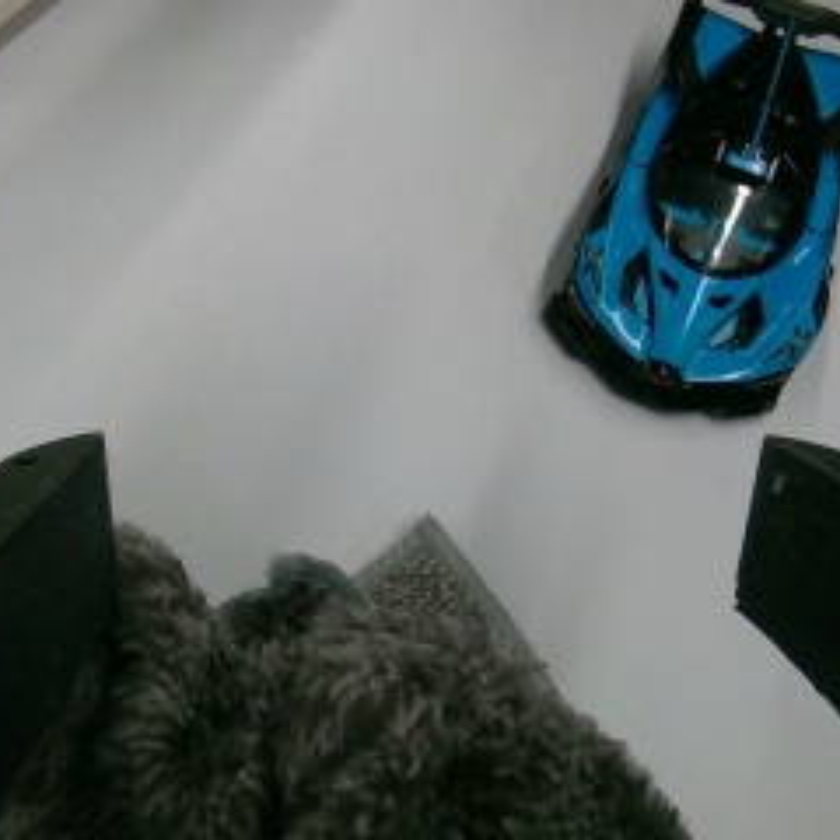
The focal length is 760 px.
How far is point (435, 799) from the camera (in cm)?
7.7
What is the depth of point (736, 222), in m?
0.209
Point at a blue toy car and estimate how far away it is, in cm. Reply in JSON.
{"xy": [687, 306], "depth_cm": 20.0}
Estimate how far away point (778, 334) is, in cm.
19.7
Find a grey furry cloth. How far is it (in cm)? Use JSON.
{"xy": [292, 715], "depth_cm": 8.0}
